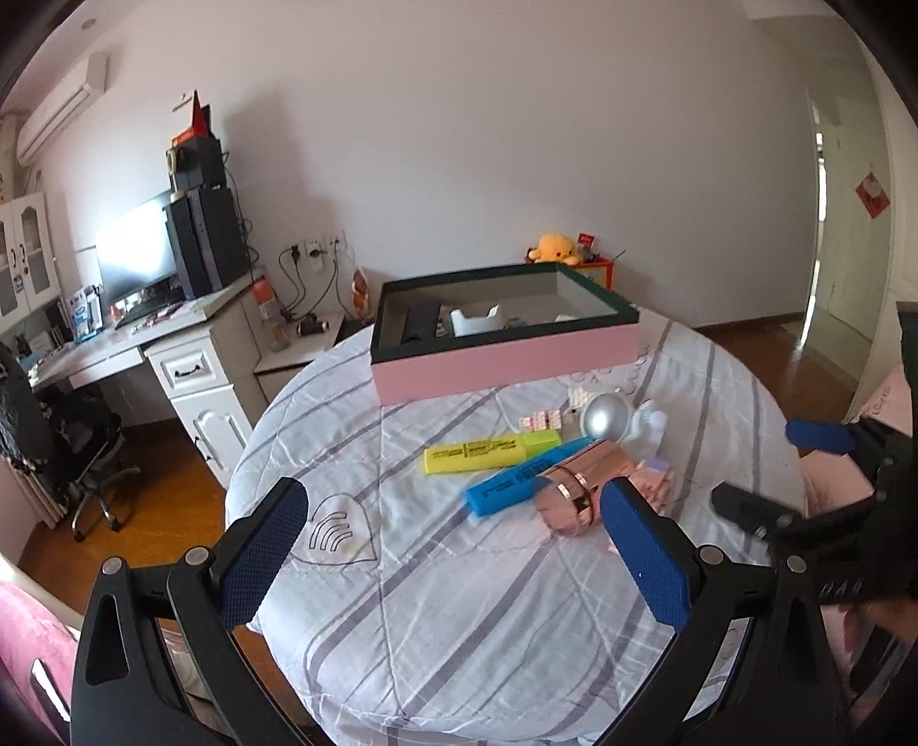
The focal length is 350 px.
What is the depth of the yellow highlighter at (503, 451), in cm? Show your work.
Actual span ~ 10.3 cm
Endpoints: (423, 464), (560, 442)
Span in the image = sqrt((560 - 423)**2 + (464 - 442)**2) = 139 px
Depth = focal length * actual span / span in the image = 350 * 10.3 / 139 = 25.9 cm
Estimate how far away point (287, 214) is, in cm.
119.4
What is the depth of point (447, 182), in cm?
123.8
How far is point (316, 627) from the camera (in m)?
0.154
